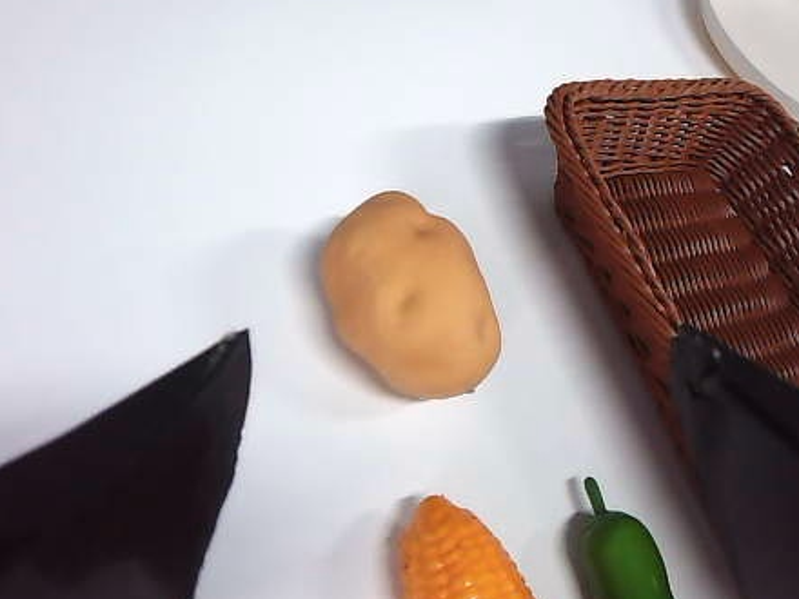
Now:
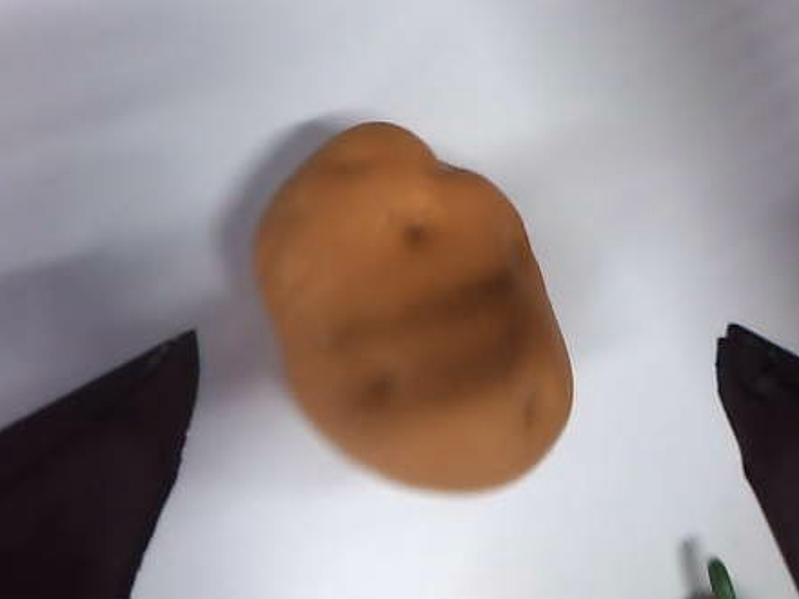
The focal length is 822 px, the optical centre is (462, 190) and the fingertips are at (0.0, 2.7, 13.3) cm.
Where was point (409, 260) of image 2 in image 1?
[417, 243]
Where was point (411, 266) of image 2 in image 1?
[418, 246]
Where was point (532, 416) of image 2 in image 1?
[481, 333]
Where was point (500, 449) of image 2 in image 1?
[464, 345]
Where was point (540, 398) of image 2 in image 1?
[484, 326]
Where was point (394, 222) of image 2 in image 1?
[409, 225]
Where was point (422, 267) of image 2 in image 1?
[423, 248]
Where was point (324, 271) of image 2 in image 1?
[374, 244]
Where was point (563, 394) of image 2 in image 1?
[496, 333]
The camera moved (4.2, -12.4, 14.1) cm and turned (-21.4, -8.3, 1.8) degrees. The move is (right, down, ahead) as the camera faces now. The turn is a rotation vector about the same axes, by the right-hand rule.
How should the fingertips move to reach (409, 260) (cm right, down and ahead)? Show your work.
In image 1: (417, 243)
Lens distortion: small
Corrected for the turn = (417, 243) rotated by (21.4, 8.3, -1.8) degrees = (535, -74)
Shift in y = -74 − 260 = -334 px
Pixels from centre = -74 − 190 = -264 px
Depth = (focal length × move down − pixels from centre × move ahead) ÷ shift = (822 × (-12.4) − (-264) × 14.1) ÷ (-334) = (-10192.8 − (-3722.4)) ÷ (-334) = -6470.4 ÷ (-334) = 19.4 cm
Right of the camera = (x − centre x) × depth ÷ focal length = (409 − 462) × 19.4 ÷ 822 = -1.3 cm
Down from the camera = (y − centre y) × depth ÷ focal length = (260 − 190) × 19.4 ÷ 822 = 1.7 cm
Offset = (right, down, depth) − fingertips = (-1.3, 1.7, 19.4) − (0.0, 2.7, 13.3) = (-1.3, -1.0, 6.1) cm
Between the fingers? no
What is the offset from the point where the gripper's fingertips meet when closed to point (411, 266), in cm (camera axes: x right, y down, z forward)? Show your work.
In image 1: (418, 246)
Lens distortion: small
Corrected for the turn = (418, 246) rotated by (21.4, 8.3, -1.8) degrees = (536, -71)
Shift in y = -71 − 266 = -337 px
Pixels from centre = -71 − 190 = -261 px
Depth = (focal length × move down − pixels from centre × move ahead) ÷ shift = (822 × (-12.4) − (-261) × 14.1) ÷ (-337) = (-10192.8 − (-3680.1)) ÷ (-337) = -6512.7 ÷ (-337) = 19.3 cm
Right of the camera = (x − centre x) × depth ÷ focal length = (411 − 462) × 19.3 ÷ 822 = -1.2 cm
Down from the camera = (y − centre y) × depth ÷ focal length = (266 − 190) × 19.3 ÷ 822 = 1.8 cm
Offset = (right, down, depth) − fingertips = (-1.2, 1.8, 19.3) − (0.0, 2.7, 13.3) = (-1.2, -0.9, 6.0) cm
Between the fingers? no
